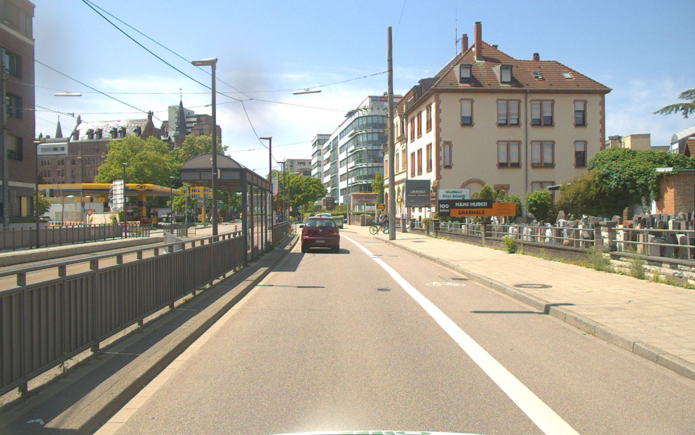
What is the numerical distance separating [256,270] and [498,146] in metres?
38.0

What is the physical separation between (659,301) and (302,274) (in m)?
8.74

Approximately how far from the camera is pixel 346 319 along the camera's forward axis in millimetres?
8945

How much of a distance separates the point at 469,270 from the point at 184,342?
34.3 ft

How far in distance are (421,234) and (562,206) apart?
929cm

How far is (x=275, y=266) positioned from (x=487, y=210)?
70.7 feet

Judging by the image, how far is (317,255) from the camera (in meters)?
23.5

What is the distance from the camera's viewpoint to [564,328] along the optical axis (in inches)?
328

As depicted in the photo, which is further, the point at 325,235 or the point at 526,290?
the point at 325,235

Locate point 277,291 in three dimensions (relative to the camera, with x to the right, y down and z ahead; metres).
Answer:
(-1.57, 1.52, 12.08)

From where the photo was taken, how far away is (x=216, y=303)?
976cm

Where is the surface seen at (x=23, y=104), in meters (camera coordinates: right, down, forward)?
(-24.77, -7.85, 43.95)

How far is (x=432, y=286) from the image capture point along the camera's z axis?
13.3 meters

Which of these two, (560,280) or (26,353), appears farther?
(560,280)

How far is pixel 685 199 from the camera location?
31.3 m

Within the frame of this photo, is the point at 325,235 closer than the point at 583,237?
No

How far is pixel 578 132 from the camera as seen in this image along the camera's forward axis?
50.2 metres

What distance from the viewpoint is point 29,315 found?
183 inches

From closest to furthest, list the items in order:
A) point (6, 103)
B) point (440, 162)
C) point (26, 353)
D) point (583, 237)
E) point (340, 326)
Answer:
point (26, 353) → point (340, 326) → point (583, 237) → point (6, 103) → point (440, 162)

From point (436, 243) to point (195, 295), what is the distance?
2039 cm

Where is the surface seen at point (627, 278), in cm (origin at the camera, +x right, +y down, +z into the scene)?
(600, 133, 1277)

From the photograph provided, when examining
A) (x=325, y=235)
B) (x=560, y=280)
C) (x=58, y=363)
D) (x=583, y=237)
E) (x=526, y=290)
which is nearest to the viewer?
(x=58, y=363)

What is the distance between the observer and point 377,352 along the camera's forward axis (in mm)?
6784
